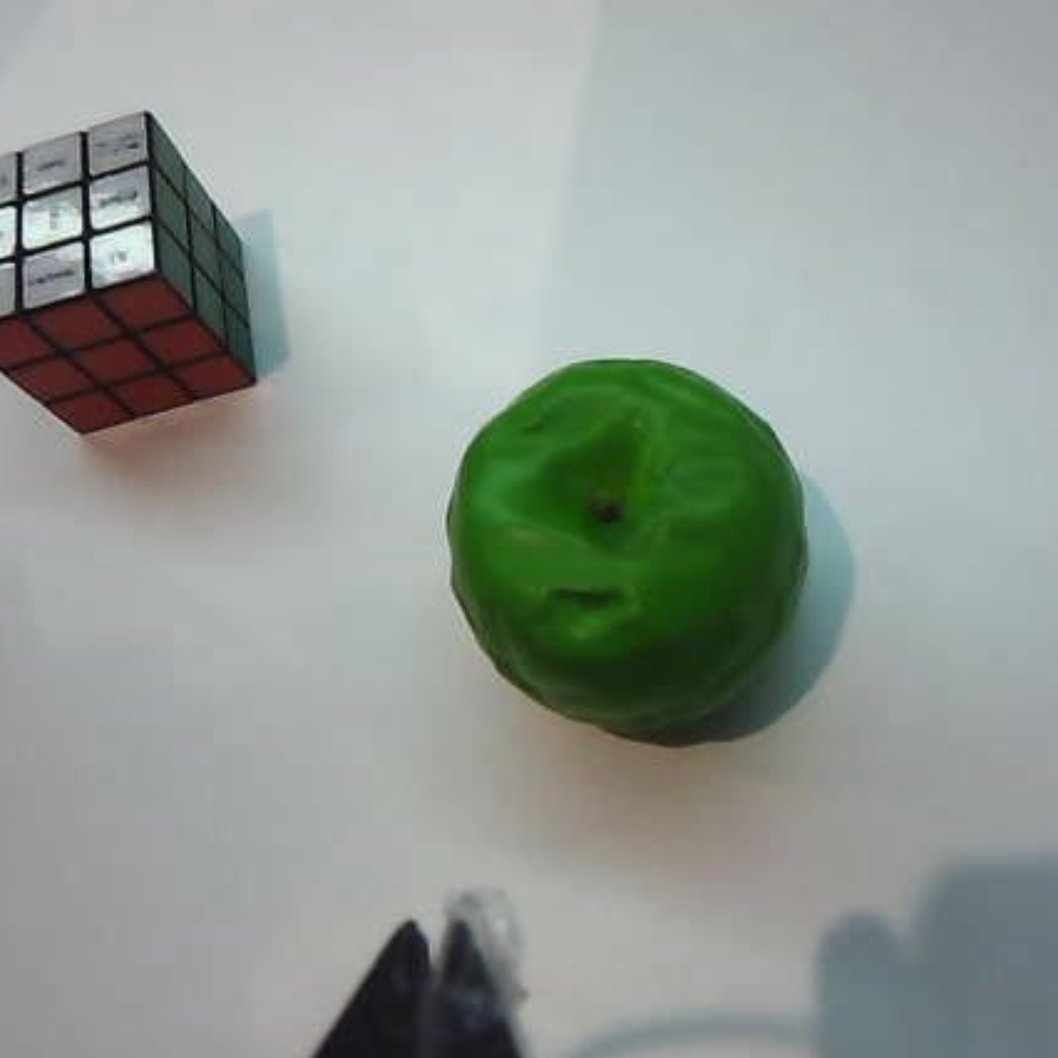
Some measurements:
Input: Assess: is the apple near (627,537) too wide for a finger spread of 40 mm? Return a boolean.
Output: true
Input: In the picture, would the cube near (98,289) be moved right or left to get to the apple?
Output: right
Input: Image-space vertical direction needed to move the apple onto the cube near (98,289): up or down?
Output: up
